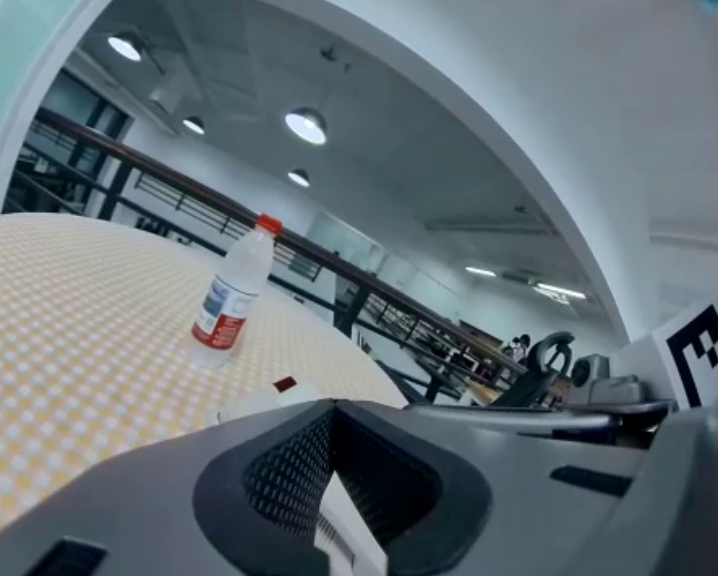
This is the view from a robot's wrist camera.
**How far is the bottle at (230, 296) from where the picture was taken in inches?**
~10.9 inches

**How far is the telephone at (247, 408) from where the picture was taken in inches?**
~6.8 inches

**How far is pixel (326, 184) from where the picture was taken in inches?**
~199.2 inches

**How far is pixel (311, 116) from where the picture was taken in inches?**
~86.9 inches

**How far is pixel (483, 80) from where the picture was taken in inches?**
~43.9 inches

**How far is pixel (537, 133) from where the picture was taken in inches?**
~51.2 inches

